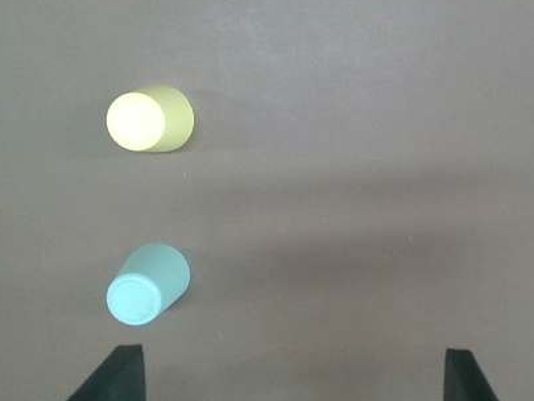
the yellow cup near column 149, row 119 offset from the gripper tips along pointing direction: 34.2 centimetres
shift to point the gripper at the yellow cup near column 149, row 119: Left 16.4 centimetres / up 7.5 centimetres
